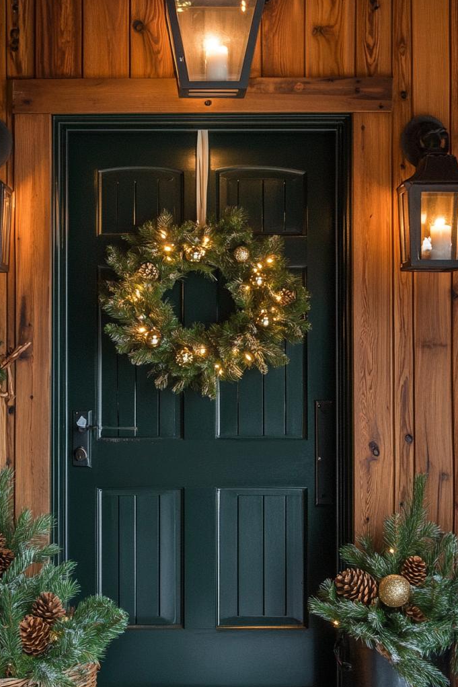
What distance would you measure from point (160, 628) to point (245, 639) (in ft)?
1.01

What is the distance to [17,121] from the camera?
286 cm

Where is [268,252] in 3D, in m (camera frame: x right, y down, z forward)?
(0.13, -0.31, 2.83)

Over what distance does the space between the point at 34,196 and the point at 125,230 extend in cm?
34

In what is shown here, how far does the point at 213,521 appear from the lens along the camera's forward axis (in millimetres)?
2955

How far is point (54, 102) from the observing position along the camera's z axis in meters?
2.86

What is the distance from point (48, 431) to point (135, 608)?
719mm

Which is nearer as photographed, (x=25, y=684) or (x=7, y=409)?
(x=25, y=684)

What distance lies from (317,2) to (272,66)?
0.90 ft

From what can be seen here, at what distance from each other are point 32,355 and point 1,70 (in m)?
1.00

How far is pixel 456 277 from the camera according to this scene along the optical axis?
2878 mm

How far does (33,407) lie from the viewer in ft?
9.26

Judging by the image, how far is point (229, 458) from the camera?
2.97m

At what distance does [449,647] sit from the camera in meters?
2.43

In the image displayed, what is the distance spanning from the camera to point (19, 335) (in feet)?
9.30

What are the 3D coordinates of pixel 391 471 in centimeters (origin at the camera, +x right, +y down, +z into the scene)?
(56, 44, 284)

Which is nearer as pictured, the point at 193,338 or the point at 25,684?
the point at 25,684

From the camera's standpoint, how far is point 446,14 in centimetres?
292

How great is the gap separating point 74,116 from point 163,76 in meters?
0.34

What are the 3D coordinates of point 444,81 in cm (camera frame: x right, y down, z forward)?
(74, -91, 291)
